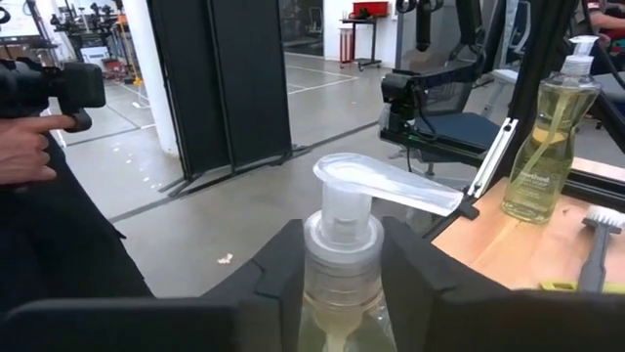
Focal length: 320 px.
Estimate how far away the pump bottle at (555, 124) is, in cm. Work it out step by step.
True span ≈ 24.6 cm
Edge pixels: (520, 218), (589, 35)
Span in pixels = sqrt((589 - 520)^2 + (218 - 35)^2) = 196 px
Depth = focal length * true span / span in pixels = 320 * 24.6 / 196 = 40.2 cm
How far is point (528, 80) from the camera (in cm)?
49.6
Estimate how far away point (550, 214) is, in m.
0.455
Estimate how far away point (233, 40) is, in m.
1.933
